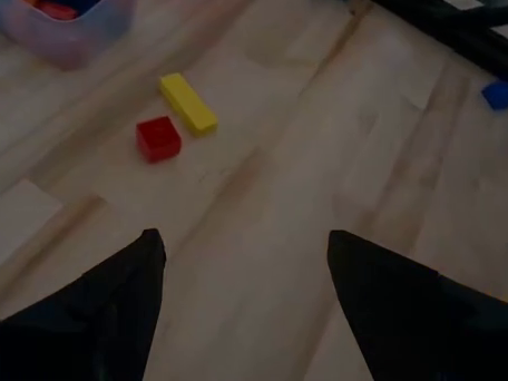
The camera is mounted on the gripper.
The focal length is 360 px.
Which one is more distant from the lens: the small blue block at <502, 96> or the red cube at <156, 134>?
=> The small blue block
